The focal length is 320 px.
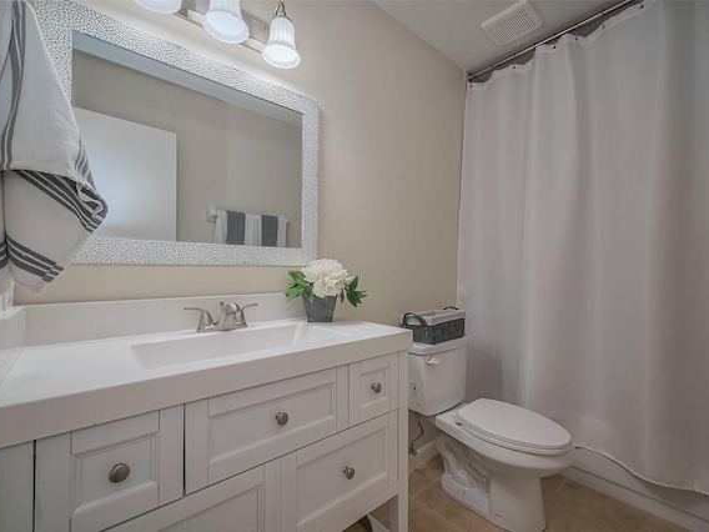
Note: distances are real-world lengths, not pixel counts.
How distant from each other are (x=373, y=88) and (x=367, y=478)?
1.67 m

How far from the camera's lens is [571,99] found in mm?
1583

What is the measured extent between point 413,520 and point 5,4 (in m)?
1.92

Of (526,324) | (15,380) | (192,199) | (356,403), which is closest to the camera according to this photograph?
(15,380)

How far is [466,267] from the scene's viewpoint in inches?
80.5

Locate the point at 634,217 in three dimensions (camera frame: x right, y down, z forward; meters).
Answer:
(1.31, -0.22, 1.42)

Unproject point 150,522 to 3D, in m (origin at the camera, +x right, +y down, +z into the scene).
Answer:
(-0.38, 0.48, 0.60)

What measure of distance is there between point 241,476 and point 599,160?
1949 millimetres

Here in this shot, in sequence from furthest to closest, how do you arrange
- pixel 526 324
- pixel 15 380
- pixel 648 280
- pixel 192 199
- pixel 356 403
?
pixel 526 324 > pixel 648 280 > pixel 192 199 > pixel 356 403 > pixel 15 380

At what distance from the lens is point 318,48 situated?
4.53 ft

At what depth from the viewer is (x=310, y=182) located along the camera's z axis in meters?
1.34

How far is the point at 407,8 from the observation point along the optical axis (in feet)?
5.25

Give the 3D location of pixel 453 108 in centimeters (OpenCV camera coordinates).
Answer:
(65, -102, 202)

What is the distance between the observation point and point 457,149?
6.74 feet

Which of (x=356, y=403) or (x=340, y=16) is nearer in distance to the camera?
(x=356, y=403)

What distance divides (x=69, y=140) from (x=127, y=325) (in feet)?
1.88

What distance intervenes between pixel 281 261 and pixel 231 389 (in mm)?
661

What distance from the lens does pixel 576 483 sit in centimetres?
159

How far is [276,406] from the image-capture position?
762 millimetres

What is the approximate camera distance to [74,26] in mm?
891

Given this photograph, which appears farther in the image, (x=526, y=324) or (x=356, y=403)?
(x=526, y=324)

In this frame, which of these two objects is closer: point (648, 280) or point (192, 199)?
point (192, 199)

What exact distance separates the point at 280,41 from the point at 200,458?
51.0 inches
